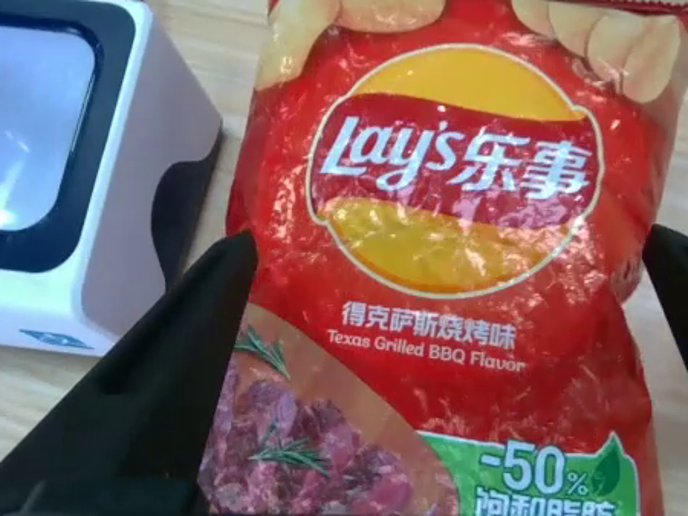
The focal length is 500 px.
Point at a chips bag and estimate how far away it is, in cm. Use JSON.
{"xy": [450, 280], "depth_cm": 13.7}
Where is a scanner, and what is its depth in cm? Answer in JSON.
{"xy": [37, 173], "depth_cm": 15.5}
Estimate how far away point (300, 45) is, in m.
0.170
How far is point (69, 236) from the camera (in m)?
0.150
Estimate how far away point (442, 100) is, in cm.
15.1
